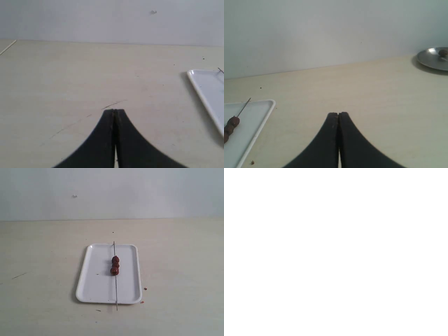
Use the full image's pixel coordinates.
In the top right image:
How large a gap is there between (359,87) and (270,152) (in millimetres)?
299

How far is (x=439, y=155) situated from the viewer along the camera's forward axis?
30.4 centimetres

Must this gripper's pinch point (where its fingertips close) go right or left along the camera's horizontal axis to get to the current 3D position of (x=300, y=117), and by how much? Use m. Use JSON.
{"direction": "left", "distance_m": 0.090}

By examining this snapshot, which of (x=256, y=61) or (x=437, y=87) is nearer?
(x=437, y=87)

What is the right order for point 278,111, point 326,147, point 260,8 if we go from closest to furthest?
point 326,147
point 278,111
point 260,8

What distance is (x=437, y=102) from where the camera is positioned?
425 millimetres

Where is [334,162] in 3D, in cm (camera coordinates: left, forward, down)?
(0.0, 6.4, 3.1)

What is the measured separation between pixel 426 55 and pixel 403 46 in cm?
8.9

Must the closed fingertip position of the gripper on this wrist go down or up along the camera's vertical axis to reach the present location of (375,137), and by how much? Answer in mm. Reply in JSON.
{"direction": "down", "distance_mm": 91}

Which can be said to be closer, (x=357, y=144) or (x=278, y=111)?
(x=357, y=144)

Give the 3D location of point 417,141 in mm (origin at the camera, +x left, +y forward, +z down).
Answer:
(-159, 336, 124)

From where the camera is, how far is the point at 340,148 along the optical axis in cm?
9.9

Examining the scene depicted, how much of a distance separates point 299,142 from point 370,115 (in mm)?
176

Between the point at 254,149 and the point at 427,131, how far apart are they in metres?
0.361

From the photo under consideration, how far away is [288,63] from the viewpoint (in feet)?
2.288

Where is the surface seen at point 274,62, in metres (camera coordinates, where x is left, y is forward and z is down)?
(0.246, 0.692, -0.060)

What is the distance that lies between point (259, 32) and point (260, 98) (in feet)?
0.817

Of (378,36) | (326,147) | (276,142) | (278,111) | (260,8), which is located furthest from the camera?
(378,36)

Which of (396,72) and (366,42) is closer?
(396,72)

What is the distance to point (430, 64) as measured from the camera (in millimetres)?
596

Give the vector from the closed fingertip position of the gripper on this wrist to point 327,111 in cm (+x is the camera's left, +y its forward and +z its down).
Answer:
(2.4, 33.2, 5.6)

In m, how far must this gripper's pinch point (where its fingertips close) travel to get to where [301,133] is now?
0.300

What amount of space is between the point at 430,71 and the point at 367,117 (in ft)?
0.986

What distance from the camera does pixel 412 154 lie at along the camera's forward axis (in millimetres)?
314

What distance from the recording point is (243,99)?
1.815ft

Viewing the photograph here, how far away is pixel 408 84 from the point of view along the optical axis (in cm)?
51.6

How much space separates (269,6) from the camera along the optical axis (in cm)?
58.5
